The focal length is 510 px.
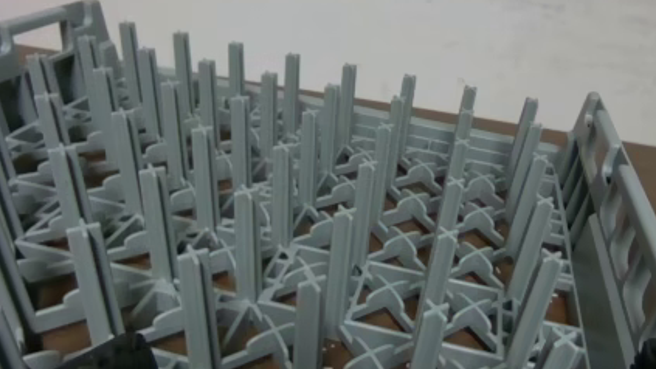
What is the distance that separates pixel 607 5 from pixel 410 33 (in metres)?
0.215

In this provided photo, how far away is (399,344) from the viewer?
0.287 meters

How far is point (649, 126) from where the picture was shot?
1.828 ft

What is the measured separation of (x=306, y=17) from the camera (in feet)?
1.906

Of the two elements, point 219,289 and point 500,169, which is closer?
point 219,289

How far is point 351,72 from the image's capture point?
446mm

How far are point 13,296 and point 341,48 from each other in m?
0.420

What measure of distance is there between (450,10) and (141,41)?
1.213ft

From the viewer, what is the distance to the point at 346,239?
0.257 m

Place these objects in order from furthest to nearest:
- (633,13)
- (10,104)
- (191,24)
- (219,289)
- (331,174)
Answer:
(191,24) → (633,13) → (10,104) → (331,174) → (219,289)

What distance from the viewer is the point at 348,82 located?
17.67 inches

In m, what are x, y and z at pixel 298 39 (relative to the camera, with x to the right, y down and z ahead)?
(-0.032, -0.169, 0.596)

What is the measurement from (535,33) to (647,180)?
0.201 metres

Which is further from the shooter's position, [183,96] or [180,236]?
[183,96]

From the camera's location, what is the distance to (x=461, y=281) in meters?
0.326

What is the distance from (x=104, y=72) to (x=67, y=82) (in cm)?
12.5

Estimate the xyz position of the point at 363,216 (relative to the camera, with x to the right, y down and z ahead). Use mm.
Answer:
(22, 19, 307)

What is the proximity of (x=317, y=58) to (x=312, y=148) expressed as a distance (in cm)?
27.2

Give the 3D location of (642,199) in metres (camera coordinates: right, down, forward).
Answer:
(0.183, 0.009, 0.271)

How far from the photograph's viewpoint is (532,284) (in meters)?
0.241

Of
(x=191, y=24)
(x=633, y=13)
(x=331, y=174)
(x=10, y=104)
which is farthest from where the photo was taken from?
(x=191, y=24)

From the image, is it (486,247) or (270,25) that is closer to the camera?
(486,247)

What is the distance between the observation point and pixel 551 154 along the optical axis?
1.529 feet
